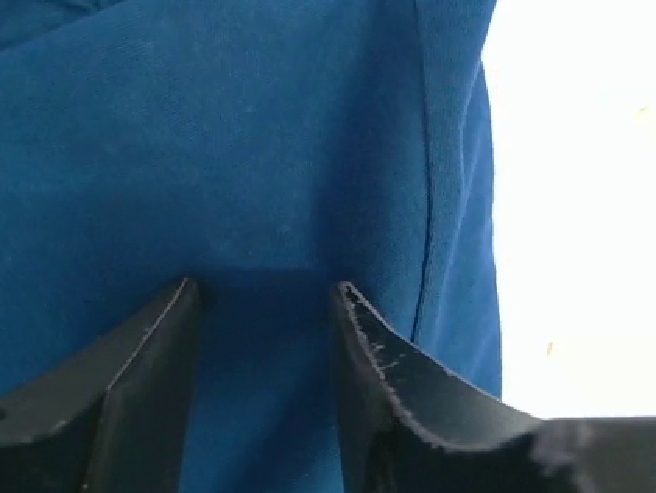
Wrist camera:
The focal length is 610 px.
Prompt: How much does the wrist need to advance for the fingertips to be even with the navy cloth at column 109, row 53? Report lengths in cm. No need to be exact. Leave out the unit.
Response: 3

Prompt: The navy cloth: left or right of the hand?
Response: left

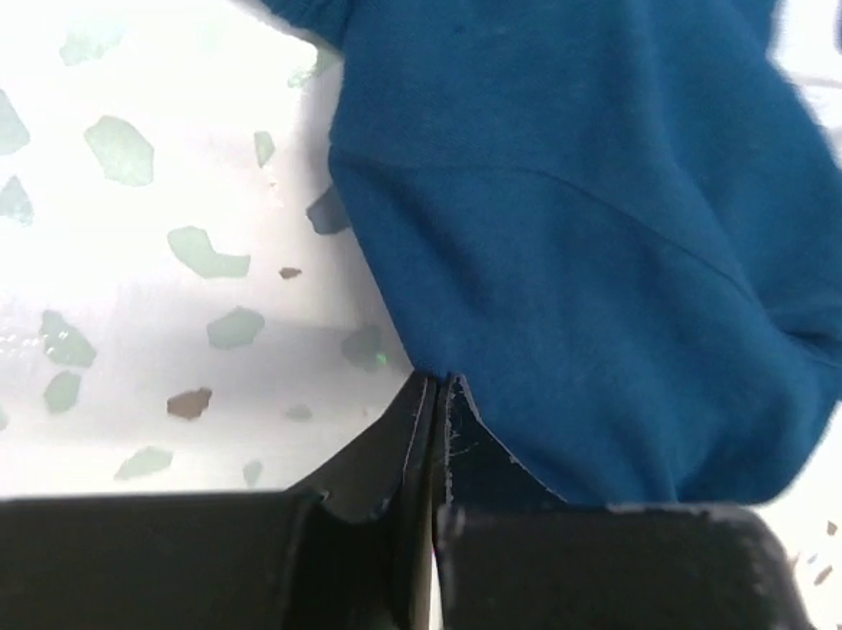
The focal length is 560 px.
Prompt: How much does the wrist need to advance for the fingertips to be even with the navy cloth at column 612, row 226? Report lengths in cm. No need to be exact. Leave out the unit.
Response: 4

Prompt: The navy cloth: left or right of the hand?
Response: right

